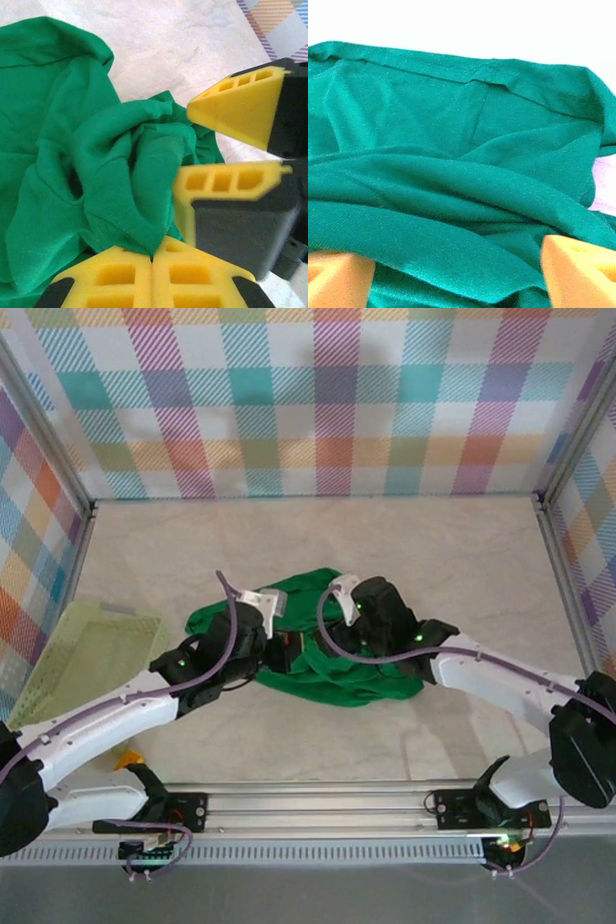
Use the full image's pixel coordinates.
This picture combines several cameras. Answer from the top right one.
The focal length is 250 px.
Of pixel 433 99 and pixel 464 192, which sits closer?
pixel 464 192

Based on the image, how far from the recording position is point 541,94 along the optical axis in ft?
0.906

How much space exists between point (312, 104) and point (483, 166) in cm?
24.2

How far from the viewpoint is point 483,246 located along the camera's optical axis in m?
0.104

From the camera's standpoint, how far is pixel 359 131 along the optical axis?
0.255m

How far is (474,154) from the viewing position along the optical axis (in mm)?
215

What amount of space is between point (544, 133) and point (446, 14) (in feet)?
0.784

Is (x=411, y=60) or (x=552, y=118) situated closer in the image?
(x=552, y=118)

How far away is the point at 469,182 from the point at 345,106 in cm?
19.5

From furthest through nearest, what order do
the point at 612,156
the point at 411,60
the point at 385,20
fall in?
the point at 385,20
the point at 411,60
the point at 612,156

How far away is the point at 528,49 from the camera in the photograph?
0.311 meters

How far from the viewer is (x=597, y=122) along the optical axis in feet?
0.776

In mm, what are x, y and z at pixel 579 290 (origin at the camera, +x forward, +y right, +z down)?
(68, 31, 37)

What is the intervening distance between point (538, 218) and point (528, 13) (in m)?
0.299

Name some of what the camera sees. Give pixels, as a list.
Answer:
- t-shirt (443, 161)

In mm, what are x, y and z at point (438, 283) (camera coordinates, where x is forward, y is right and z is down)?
(89, -8, 46)

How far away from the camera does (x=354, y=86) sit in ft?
0.899

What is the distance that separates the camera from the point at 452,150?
0.804 feet
